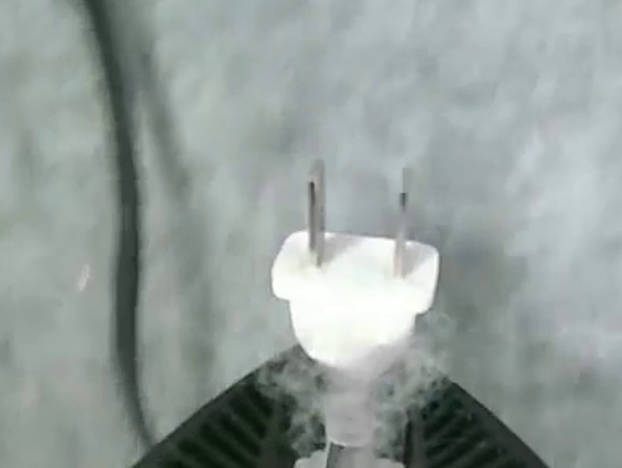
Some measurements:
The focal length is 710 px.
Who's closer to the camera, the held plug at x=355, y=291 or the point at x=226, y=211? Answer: The held plug at x=355, y=291.
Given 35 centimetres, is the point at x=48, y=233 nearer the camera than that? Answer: Yes.
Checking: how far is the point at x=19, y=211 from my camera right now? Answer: About 15.5 centimetres.
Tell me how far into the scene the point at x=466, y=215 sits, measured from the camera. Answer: About 13.3 centimetres.
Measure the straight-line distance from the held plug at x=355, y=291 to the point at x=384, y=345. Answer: About 1.0 centimetres.
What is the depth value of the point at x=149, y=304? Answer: About 15.8 centimetres.
